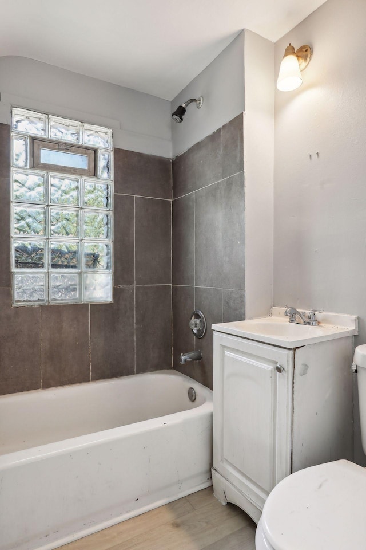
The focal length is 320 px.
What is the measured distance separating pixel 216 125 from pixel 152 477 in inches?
78.1

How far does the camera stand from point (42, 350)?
2.05 metres

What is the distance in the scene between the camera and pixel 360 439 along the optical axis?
1.43m

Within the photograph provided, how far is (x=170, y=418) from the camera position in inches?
64.0

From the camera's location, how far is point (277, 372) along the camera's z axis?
1.26 metres

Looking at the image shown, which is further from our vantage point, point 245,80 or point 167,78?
point 167,78

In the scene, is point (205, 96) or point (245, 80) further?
point (205, 96)

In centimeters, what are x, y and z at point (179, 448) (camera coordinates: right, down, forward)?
(-2, 86, 161)

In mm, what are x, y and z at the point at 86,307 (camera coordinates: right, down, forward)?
(-652, 221, 2182)

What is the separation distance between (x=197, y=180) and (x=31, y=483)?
1869 mm

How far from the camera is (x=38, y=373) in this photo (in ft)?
6.68

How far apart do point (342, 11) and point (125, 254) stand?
5.81 ft

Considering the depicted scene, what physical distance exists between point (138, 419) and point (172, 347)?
563mm

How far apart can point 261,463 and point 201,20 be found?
2.16 meters

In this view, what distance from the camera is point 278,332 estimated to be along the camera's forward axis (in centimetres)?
166

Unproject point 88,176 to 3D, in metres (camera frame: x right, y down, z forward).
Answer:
(-0.64, -0.67, 2.19)

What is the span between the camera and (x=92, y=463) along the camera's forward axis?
1402 mm

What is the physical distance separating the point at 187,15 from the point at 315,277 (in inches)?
58.8

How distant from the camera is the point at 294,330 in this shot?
5.24 feet

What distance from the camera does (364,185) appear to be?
4.66 ft

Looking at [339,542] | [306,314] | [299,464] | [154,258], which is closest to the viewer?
[339,542]

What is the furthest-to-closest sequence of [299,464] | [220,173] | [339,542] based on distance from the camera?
1. [220,173]
2. [299,464]
3. [339,542]

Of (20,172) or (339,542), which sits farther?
(20,172)
